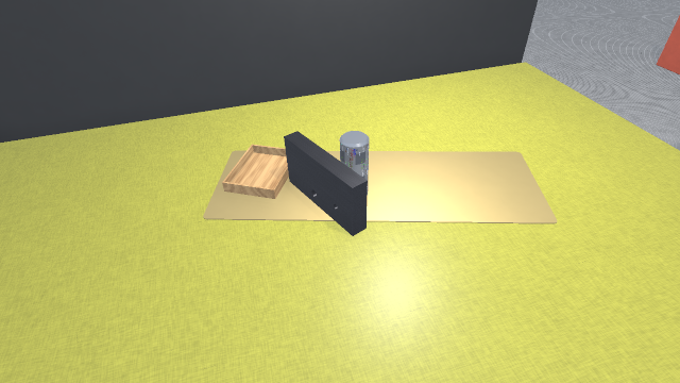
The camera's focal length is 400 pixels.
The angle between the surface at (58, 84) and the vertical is 0 degrees.
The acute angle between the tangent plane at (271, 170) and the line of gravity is 90 degrees.
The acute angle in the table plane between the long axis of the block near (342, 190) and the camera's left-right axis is 52 degrees.
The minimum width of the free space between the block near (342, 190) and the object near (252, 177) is 0.8 cm.
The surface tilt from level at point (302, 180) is 90 degrees.
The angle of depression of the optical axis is 39 degrees.
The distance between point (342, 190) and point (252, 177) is 26.3 cm.
